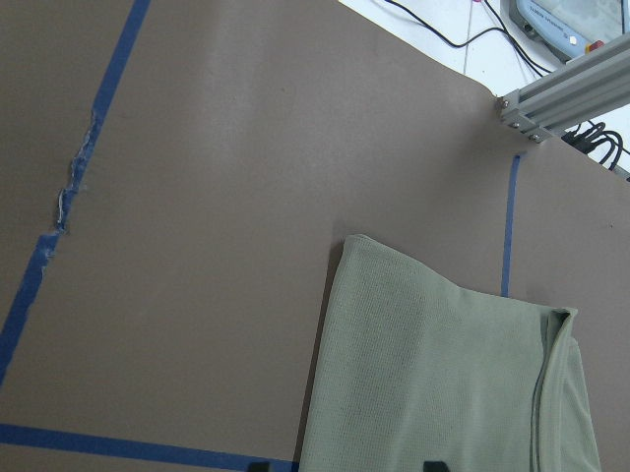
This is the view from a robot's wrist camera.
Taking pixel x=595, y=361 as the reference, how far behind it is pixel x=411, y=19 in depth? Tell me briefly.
About 11.8 cm further away.

